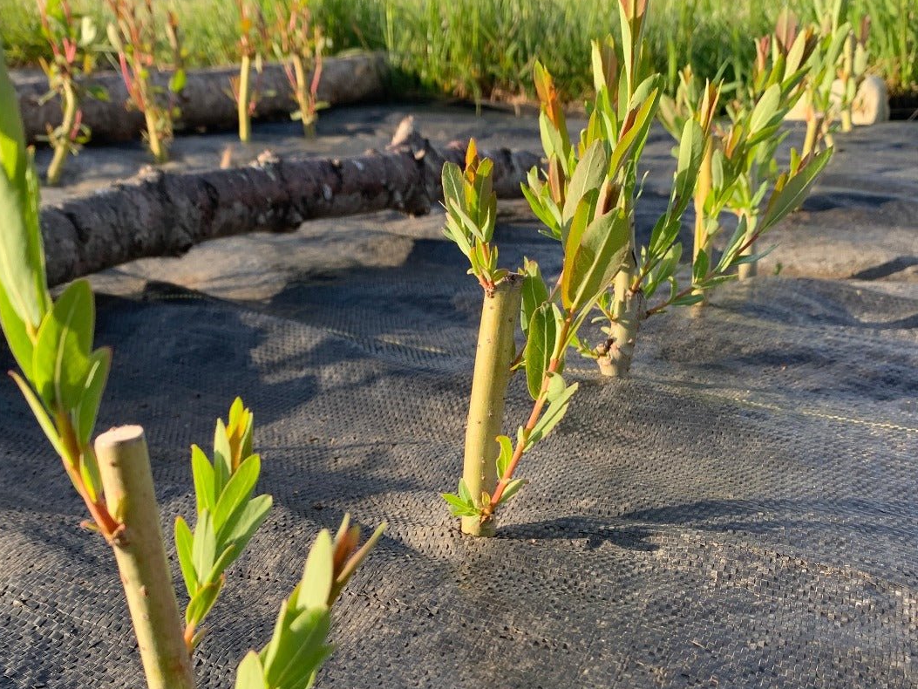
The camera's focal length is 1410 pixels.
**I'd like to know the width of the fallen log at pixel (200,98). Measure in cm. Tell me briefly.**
Somewhere near 8.6 centimetres.

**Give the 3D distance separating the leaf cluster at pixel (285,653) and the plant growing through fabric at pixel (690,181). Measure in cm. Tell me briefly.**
Around 40.3 centimetres, point to point.

